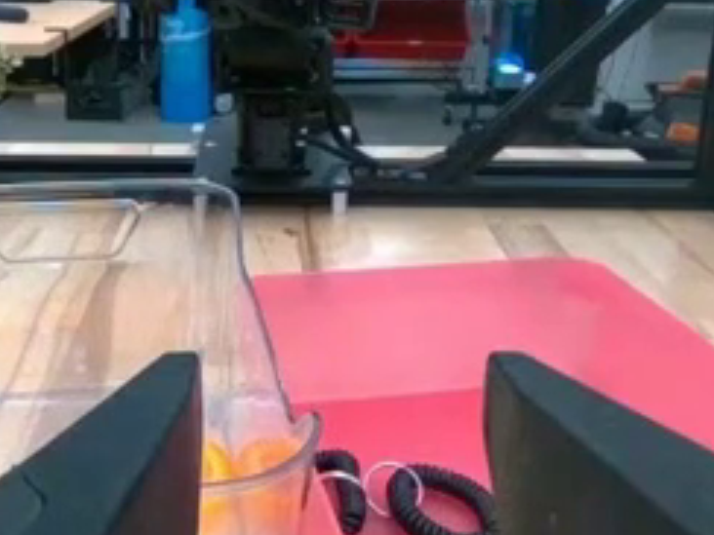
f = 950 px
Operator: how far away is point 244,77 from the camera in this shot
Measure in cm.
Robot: Looks like 73.7cm.
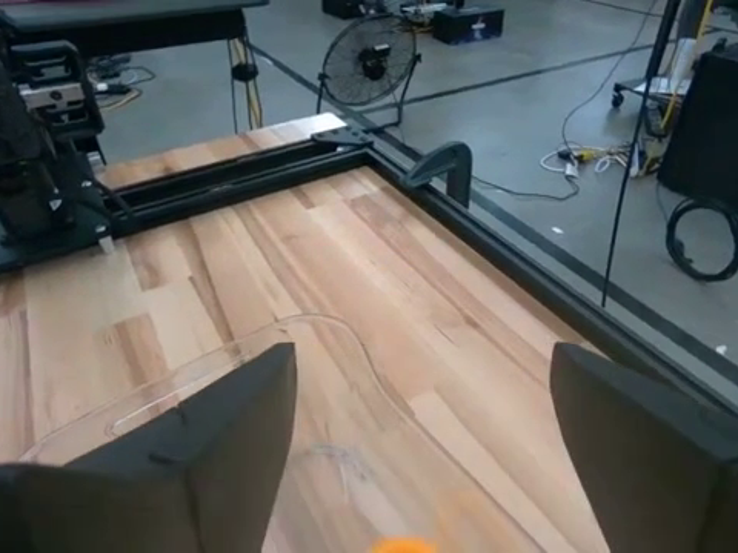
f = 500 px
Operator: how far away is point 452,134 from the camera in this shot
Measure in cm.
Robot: Looks like 270.9cm.
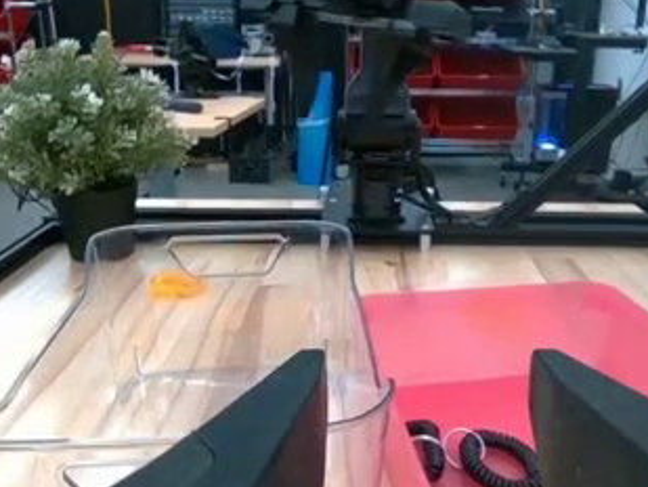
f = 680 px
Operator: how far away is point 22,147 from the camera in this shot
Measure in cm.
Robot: Looks like 65.8cm.
